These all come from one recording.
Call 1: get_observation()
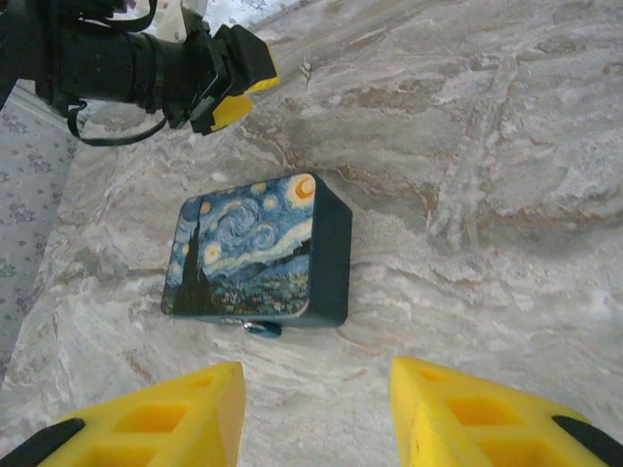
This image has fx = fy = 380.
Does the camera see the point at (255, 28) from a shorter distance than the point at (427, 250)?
nope
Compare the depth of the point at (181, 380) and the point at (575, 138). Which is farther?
point at (575, 138)
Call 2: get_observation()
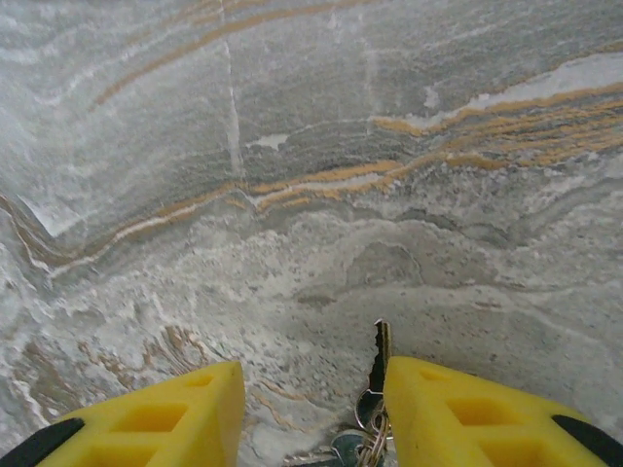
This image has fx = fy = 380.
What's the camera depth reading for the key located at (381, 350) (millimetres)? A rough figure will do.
97
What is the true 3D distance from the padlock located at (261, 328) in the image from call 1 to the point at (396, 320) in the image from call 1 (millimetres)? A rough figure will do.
127
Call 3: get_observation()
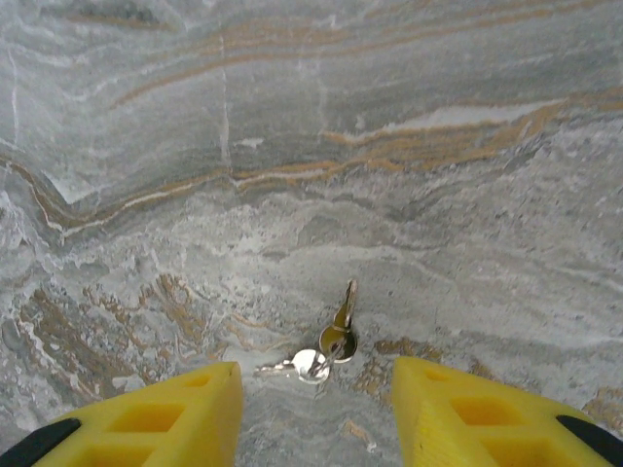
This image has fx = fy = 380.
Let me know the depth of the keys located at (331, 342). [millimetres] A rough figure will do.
141
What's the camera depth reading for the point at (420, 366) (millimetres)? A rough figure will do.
84
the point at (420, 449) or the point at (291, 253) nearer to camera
point at (420, 449)
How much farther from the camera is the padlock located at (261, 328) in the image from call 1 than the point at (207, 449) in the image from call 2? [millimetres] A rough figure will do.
296
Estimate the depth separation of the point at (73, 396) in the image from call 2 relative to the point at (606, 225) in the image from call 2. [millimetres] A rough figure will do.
56
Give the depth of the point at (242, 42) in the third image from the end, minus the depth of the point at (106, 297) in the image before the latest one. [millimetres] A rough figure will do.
220
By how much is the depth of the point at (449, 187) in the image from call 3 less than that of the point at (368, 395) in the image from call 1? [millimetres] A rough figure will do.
189
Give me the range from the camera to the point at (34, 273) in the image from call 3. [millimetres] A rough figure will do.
173
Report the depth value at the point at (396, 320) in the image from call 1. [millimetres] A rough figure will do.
330
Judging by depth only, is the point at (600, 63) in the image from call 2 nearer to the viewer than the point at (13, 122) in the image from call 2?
yep
